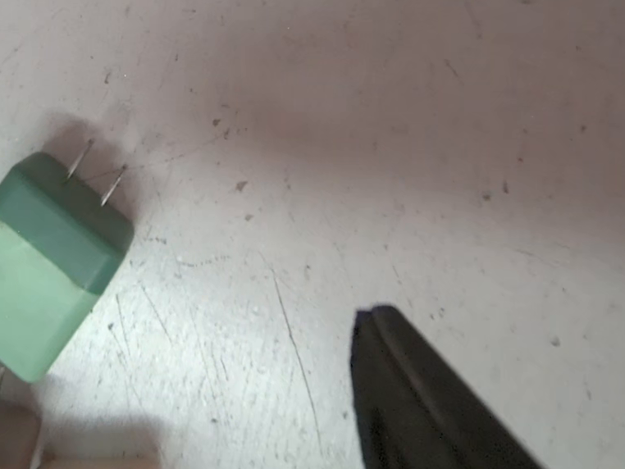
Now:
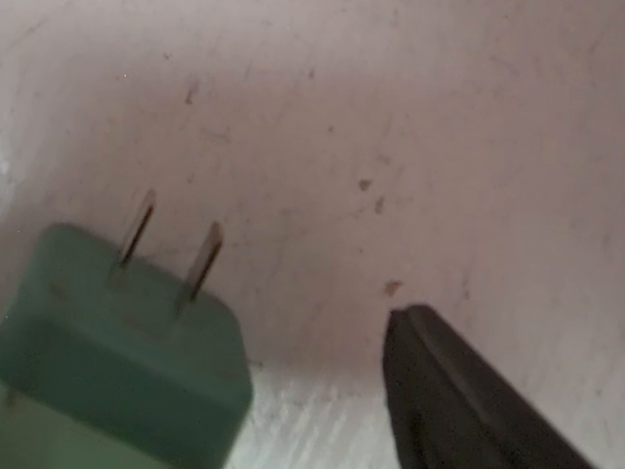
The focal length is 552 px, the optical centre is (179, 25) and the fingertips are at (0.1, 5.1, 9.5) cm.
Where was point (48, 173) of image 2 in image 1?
[30, 132]
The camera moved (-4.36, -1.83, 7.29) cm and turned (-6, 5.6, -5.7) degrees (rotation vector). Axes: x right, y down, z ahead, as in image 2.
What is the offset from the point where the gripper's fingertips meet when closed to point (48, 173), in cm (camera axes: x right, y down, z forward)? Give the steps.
In image 1: (30, 132)
Lens distortion: small
Corrected for the turn = (30, 132) rotated by (6, -5.6, 5.7) degrees = (-34, 57)
Parallax in y = 57 − 173 = -116 px
Pixels from centre = 57 − 25 = 32 px
Depth = (focal length × move down − pixels from centre × move ahead) / parallax = (552 × (-1.83) − 32 × 7.29) / (-116) = (-1010.16 − 233.28) / (-116) = -1243.44 / (-116) = 10.7 cm
Right of the camera ≈ -2.5 cm
Down from the camera ≈ 2.7 cm
Offset = (right, down, depth) − fingertips = (-2.5, 2.7, 10.7) − (0.1, 5.1, 9.5) = (-2.6, -2.4, 1.2) cm
Between the fingers? no
